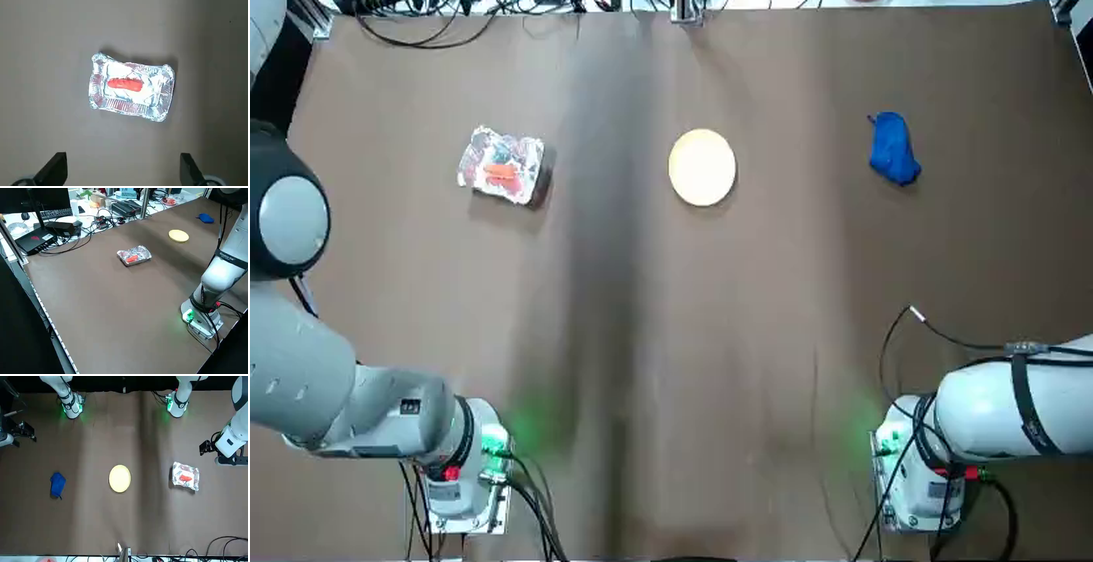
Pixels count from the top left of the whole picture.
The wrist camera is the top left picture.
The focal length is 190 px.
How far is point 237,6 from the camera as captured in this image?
0.471m

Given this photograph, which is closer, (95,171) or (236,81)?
(236,81)

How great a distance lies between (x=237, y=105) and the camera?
1.734ft

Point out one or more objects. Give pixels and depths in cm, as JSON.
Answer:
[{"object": "sausage", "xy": [125, 84], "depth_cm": 52.8}, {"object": "foil pan", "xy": [97, 94], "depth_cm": 53.2}]

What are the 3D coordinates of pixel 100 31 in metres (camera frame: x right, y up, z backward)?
(-0.063, 0.167, -0.530)

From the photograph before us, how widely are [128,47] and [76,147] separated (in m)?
0.354

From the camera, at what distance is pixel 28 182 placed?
101 mm

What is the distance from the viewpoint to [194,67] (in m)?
0.520

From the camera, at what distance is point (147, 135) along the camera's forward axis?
1.921 ft

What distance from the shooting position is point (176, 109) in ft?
1.823

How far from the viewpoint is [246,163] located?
566mm

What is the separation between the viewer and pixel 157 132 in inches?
22.81

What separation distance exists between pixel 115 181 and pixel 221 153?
354mm

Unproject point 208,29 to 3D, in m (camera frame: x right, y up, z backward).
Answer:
(0.223, 0.168, -0.493)

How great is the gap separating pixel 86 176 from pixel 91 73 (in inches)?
13.72

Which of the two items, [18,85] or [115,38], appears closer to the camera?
[115,38]

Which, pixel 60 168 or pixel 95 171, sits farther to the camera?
pixel 95 171

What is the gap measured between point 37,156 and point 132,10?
0.545 meters
